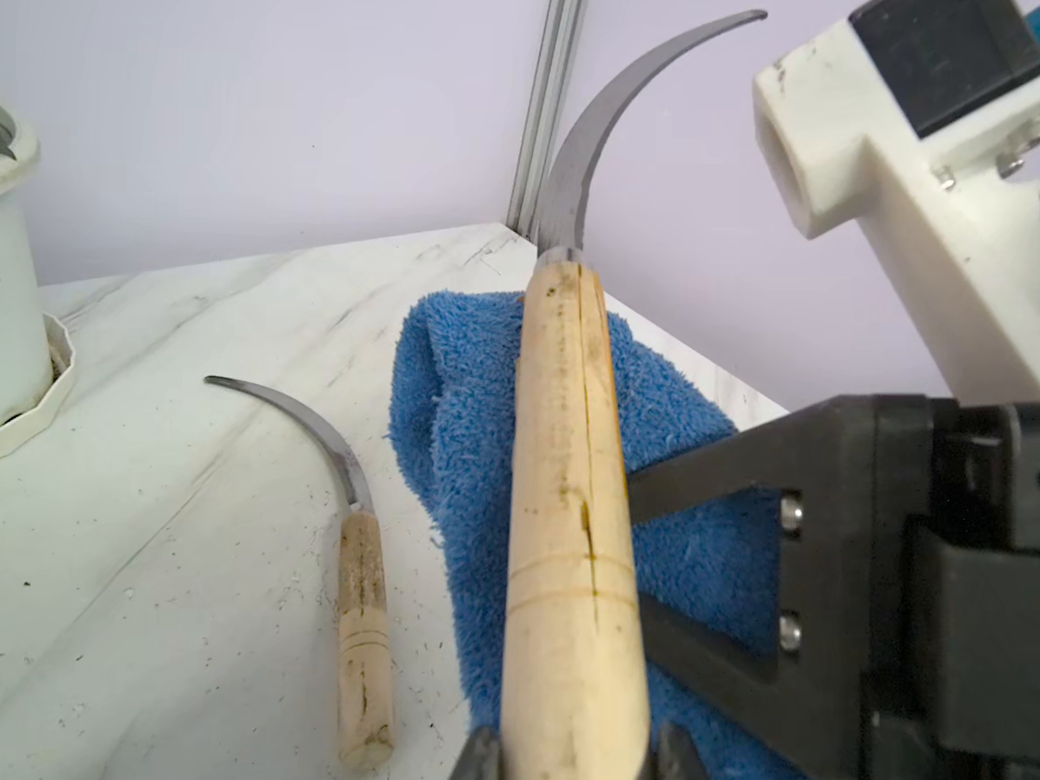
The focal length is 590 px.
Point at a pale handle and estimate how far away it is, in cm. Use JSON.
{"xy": [365, 650], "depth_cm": 27.1}
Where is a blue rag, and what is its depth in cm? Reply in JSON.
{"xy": [707, 553], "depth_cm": 12.8}
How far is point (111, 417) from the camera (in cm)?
35.5
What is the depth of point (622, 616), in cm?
9.3
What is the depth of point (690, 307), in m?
0.726
